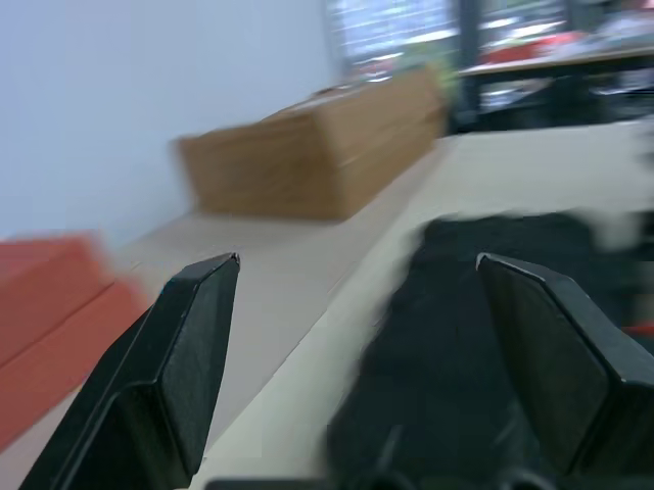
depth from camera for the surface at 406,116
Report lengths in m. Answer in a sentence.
The estimated depth of the surface at 406,116 from the camera is 0.581 metres.
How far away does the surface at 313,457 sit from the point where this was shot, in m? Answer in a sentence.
The surface at 313,457 is at a depth of 0.202 metres.
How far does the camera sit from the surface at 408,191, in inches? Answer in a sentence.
Relative to the camera, the surface at 408,191 sits at a depth of 20.5 inches.
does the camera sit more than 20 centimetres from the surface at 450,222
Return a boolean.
True
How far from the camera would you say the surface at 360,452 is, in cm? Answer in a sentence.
The estimated depth of the surface at 360,452 from the camera is 18.3 centimetres.
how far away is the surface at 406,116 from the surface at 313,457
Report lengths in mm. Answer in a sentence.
From the surface at 313,457 to the surface at 406,116 it is 495 millimetres.
